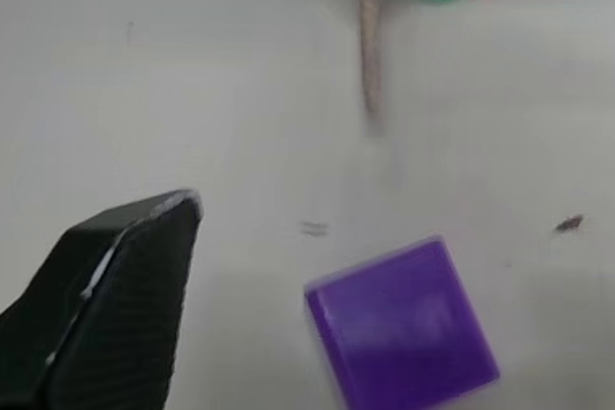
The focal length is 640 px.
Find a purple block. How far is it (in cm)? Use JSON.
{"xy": [397, 324], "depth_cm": 10.7}
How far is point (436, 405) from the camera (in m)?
0.100
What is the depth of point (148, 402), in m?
0.077
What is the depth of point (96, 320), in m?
0.064
